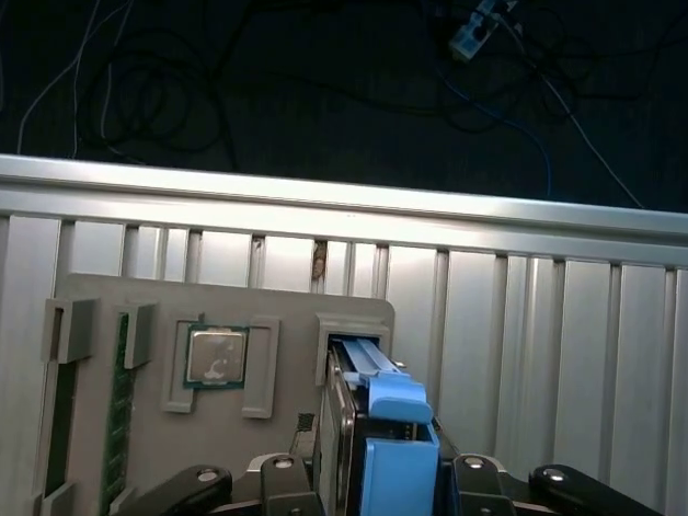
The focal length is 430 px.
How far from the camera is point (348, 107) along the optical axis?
1.14 m

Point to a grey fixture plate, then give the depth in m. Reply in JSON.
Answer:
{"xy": [293, 312], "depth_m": 0.270}

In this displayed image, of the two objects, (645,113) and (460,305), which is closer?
(460,305)

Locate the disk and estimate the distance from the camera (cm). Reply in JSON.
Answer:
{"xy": [394, 433], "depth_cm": 11.9}

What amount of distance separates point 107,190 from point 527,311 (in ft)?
0.94

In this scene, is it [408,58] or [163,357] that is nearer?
[163,357]

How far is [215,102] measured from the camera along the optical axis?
3.695 feet

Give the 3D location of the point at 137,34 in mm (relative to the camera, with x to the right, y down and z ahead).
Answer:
(-540, -584, 1131)

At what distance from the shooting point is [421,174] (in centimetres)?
114.7

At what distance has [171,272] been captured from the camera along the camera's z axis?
10.84 inches

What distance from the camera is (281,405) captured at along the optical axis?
0.874 ft

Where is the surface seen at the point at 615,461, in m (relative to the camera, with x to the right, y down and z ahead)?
(0.182, 0.137, 0.284)

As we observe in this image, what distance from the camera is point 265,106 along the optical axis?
44.48 inches

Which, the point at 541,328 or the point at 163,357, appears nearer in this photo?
the point at 163,357

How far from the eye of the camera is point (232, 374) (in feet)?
0.86

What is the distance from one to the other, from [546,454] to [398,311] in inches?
5.41

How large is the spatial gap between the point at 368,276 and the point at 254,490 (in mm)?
189

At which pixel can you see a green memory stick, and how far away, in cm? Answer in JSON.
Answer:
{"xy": [119, 422], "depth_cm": 24.7}

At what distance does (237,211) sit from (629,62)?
1.34m

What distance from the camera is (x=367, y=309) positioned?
27.4 centimetres

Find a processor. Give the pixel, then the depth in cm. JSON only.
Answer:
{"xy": [215, 358], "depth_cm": 25.8}
